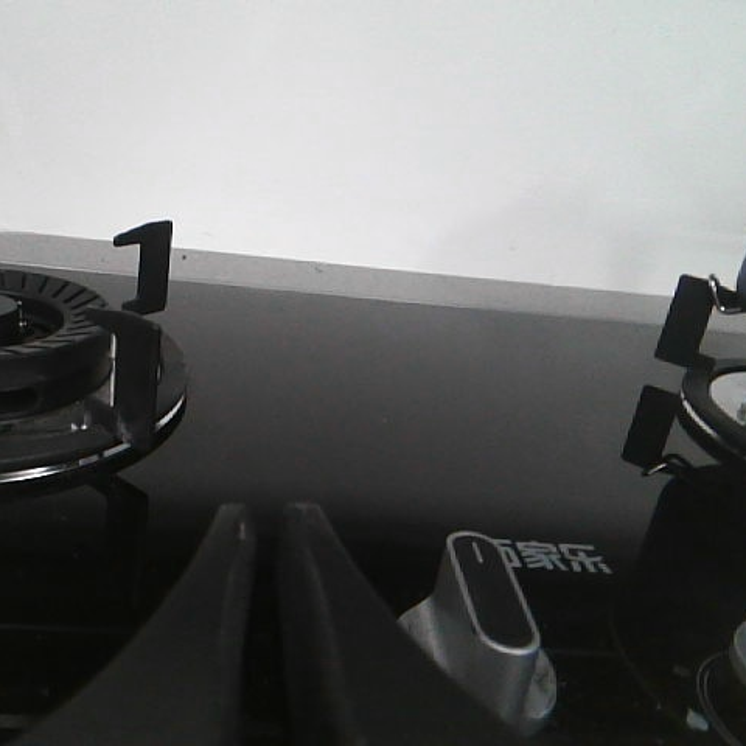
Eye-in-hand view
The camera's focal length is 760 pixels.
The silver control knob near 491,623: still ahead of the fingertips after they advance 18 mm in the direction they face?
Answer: yes
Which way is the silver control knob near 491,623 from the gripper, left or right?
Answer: right
